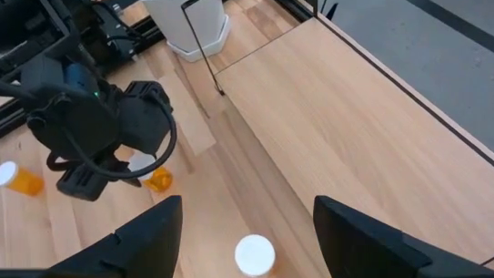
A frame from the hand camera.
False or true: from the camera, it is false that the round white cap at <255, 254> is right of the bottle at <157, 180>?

false

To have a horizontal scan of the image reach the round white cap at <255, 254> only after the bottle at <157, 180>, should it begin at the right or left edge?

left

